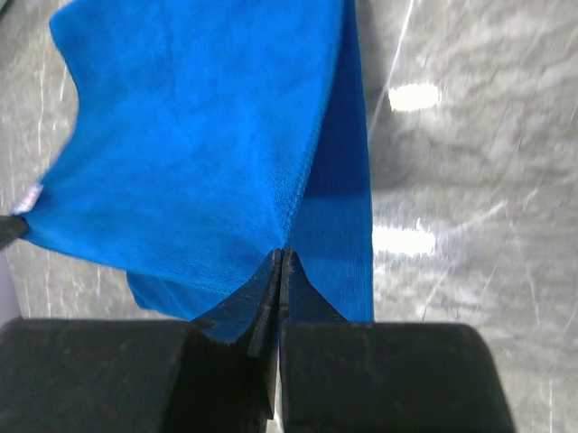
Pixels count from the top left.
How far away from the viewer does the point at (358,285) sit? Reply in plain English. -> By my estimate, the point at (358,285) is 9.0 inches from the camera.
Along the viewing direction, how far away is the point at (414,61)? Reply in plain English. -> The camera sees the point at (414,61) at a depth of 7.7 inches.
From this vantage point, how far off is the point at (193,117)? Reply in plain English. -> From the lens, the point at (193,117) is about 10.9 inches away.
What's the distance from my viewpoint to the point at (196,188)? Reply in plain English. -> In camera coordinates, the point at (196,188) has a depth of 10.6 inches.
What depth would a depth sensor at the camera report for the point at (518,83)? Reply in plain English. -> In this image, the depth of the point at (518,83) is roughly 6.7 inches.
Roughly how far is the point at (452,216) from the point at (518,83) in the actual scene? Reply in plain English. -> As the crow flies, the point at (452,216) to the point at (518,83) is 2.9 inches.
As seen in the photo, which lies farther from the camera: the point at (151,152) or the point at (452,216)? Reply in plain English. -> Of the point at (151,152) and the point at (452,216), the more remote from the camera is the point at (151,152).
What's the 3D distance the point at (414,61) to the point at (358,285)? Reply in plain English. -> The distance of the point at (414,61) from the point at (358,285) is about 5.4 inches.
